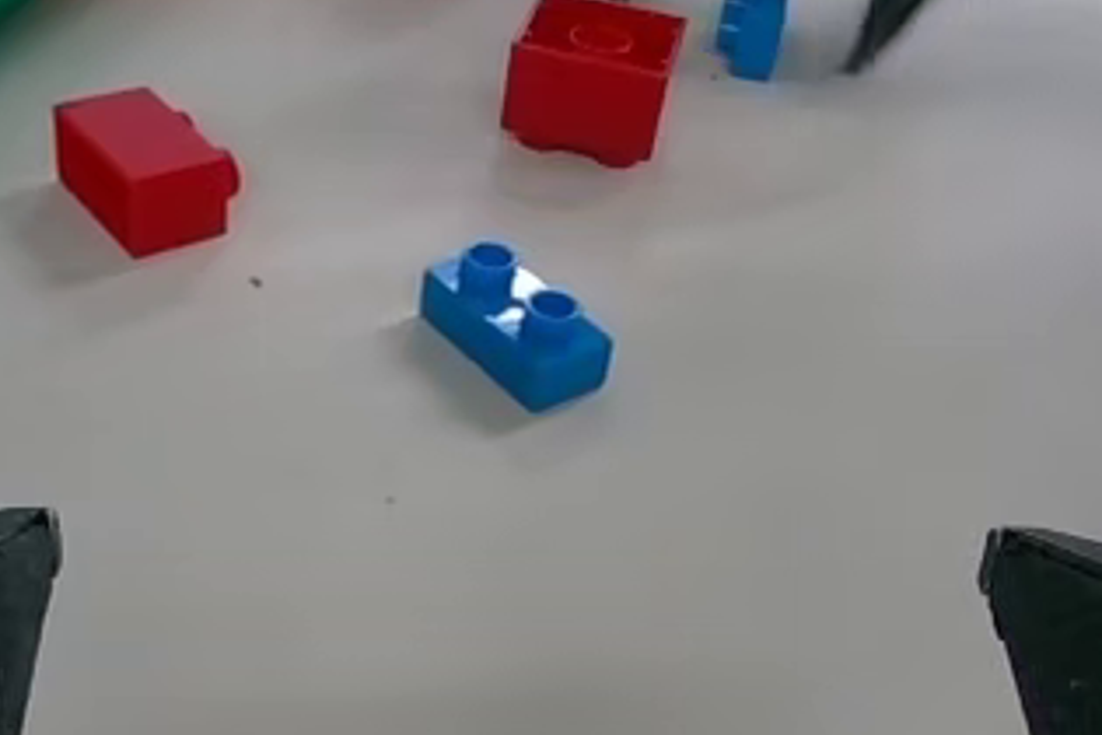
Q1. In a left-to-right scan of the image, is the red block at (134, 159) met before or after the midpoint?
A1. before

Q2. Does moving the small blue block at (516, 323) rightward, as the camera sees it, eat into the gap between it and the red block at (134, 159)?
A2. no

